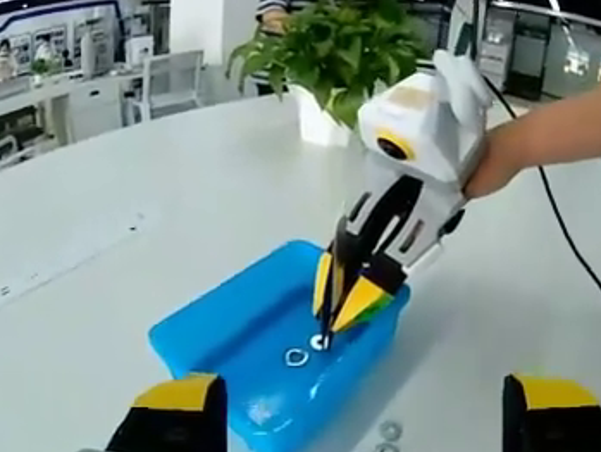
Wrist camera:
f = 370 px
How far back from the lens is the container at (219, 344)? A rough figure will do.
28 centimeters
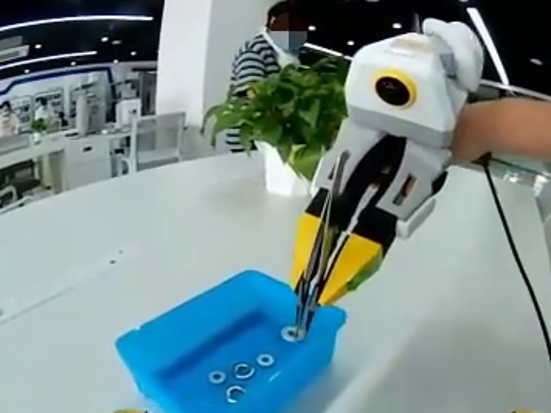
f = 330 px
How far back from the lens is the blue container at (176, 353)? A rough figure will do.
27 centimeters
